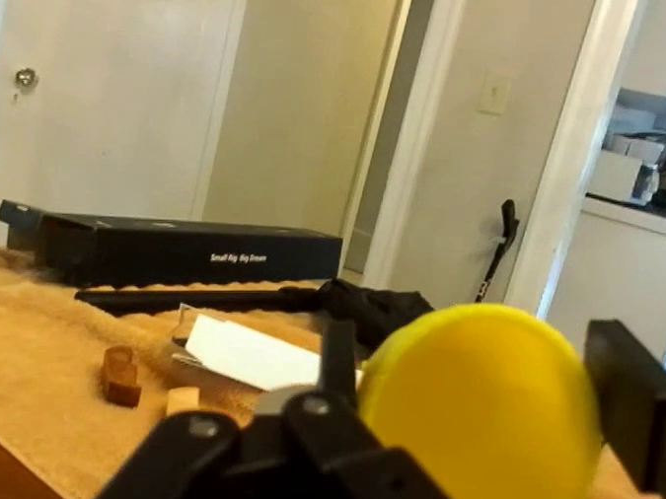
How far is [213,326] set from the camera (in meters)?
0.577

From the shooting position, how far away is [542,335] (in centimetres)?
16.5

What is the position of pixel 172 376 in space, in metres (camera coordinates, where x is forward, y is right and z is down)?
(0.607, -0.135, 0.107)

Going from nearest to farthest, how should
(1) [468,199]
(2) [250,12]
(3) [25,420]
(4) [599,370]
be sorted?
1. (4) [599,370]
2. (3) [25,420]
3. (1) [468,199]
4. (2) [250,12]

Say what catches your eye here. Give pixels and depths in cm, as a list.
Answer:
- long black box [189, 250]: 90.5 cm

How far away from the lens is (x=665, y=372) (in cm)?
13.6

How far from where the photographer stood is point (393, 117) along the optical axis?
395.8cm

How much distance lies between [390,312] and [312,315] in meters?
0.097

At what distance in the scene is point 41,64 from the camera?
2.038m

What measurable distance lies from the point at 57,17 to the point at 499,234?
1401mm

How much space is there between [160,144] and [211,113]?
0.254 m

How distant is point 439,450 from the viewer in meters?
0.161

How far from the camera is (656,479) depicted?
130mm

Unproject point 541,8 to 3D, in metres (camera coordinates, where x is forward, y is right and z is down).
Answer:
(2.068, 0.593, -0.687)

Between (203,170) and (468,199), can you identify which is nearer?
(468,199)

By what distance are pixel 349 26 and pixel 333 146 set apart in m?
0.579

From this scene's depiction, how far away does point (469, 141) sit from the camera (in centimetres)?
219.0

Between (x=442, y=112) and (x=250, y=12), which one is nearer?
(x=442, y=112)
